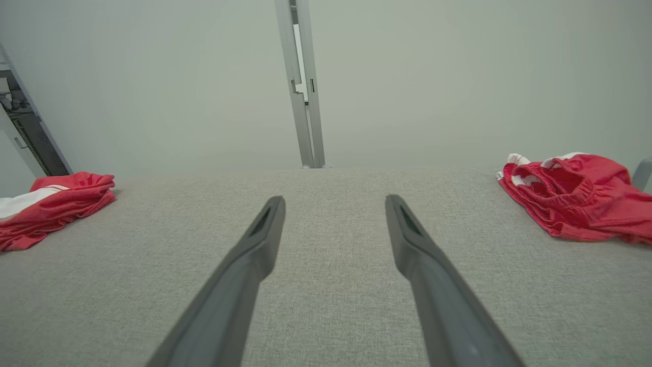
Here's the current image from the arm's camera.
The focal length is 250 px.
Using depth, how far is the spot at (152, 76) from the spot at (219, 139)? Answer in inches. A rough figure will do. Somewhere around 11 in.
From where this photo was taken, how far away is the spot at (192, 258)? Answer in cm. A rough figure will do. It's roughly 29 cm from the lens.
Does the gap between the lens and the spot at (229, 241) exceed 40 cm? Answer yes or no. No.
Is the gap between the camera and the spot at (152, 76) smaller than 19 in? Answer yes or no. No.
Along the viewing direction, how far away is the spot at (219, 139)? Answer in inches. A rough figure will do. About 32 in.
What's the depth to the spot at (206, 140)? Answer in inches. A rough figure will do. Roughly 33 in.
